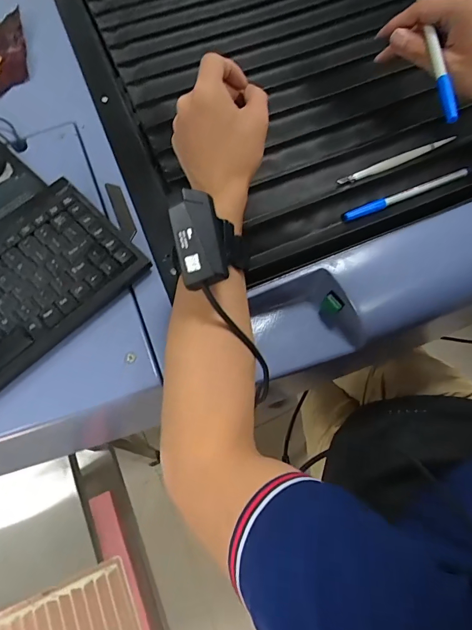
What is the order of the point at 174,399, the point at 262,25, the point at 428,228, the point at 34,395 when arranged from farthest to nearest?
the point at 262,25 → the point at 428,228 → the point at 34,395 → the point at 174,399

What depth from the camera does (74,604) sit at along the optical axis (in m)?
0.519

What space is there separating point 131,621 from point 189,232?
52.9cm

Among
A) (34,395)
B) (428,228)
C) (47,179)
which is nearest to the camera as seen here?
(34,395)

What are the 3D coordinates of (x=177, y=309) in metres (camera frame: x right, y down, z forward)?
(-0.046, -0.004, 0.304)

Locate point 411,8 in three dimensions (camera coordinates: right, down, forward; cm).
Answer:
(16.6, -29.0, 36.7)

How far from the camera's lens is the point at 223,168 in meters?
0.330

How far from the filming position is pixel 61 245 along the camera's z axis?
14.86 inches

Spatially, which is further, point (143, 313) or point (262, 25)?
point (262, 25)

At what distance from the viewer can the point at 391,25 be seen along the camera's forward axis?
0.381m

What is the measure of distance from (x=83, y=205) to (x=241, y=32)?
1.142 feet

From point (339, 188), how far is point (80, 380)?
1.129ft

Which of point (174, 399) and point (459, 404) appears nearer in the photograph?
point (174, 399)

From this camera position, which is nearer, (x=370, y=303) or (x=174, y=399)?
(x=174, y=399)

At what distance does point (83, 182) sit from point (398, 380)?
468 mm

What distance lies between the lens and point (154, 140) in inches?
18.61

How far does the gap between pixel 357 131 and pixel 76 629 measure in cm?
72.3

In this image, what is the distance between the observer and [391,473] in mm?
404

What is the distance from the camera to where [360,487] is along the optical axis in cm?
40.2

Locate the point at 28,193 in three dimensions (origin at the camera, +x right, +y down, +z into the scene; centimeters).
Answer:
(-23.5, -13.7, 43.9)

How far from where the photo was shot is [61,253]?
374 millimetres

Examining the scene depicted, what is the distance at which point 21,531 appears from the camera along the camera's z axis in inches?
24.86

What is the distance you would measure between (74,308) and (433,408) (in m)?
0.418
